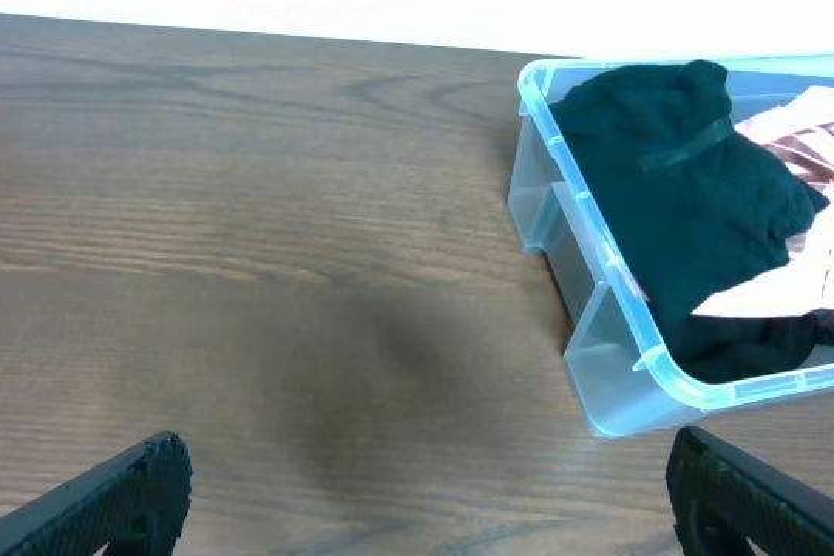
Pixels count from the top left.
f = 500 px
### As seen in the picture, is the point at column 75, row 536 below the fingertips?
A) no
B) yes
B

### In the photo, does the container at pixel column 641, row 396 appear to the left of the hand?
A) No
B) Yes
A

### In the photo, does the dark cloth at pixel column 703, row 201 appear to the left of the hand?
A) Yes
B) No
B

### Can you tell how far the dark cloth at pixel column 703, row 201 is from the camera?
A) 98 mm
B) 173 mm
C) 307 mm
C

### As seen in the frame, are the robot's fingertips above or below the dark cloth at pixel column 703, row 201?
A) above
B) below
B

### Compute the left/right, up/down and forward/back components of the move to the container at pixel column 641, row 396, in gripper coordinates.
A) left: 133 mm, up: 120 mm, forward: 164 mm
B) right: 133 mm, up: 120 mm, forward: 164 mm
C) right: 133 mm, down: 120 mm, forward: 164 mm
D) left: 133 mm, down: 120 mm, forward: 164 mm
C

